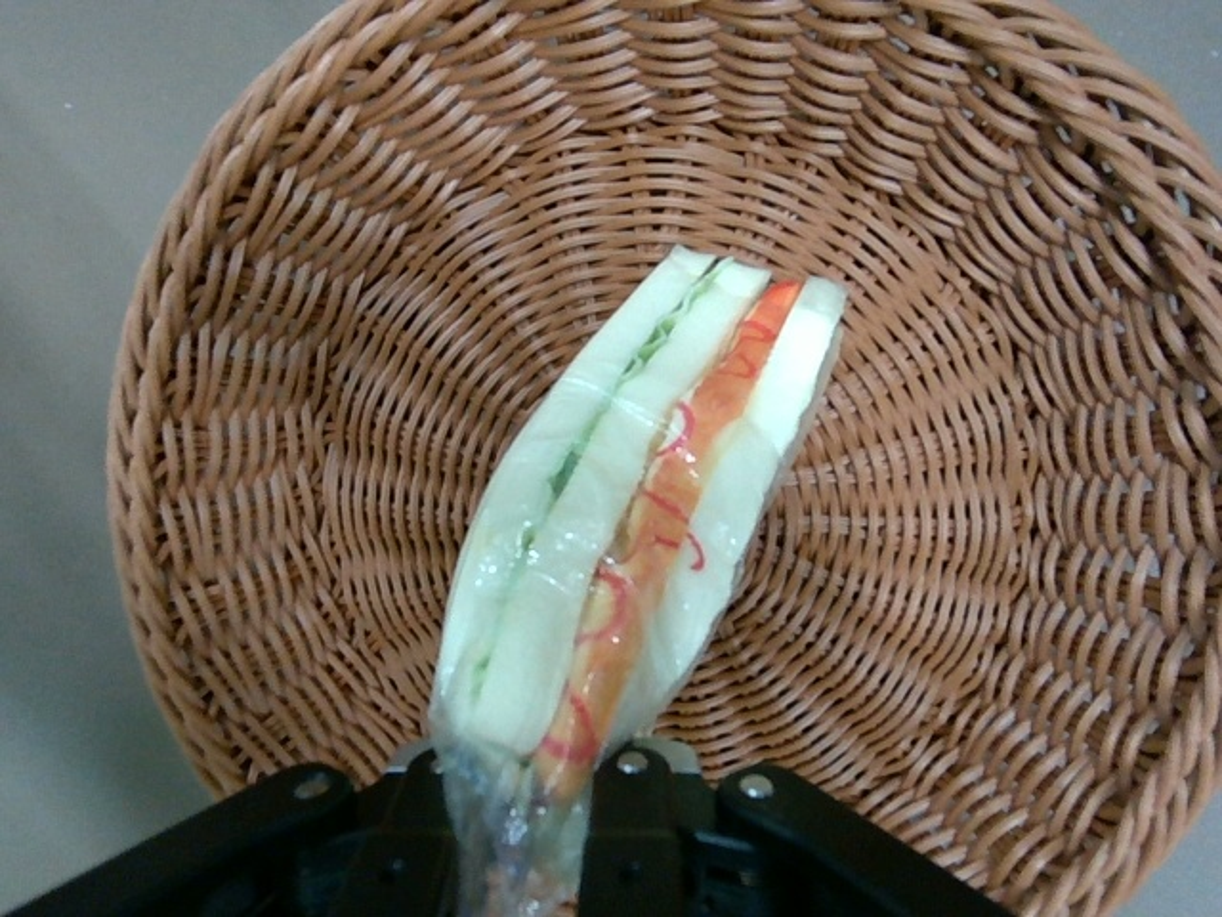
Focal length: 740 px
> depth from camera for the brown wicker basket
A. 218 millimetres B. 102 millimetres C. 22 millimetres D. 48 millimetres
A
